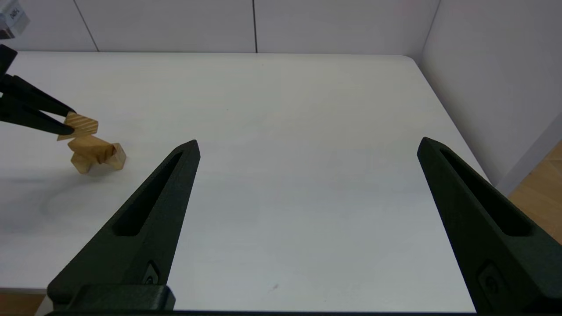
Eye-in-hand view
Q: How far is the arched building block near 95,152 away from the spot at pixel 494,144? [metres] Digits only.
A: 0.568
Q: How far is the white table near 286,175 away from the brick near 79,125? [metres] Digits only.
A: 0.270
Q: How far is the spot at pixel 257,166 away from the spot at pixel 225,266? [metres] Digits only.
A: 0.153
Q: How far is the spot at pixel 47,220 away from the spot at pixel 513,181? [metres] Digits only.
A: 0.616
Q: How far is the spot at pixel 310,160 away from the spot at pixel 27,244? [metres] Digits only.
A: 0.361
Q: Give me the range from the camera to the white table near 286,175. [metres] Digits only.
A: 0.401
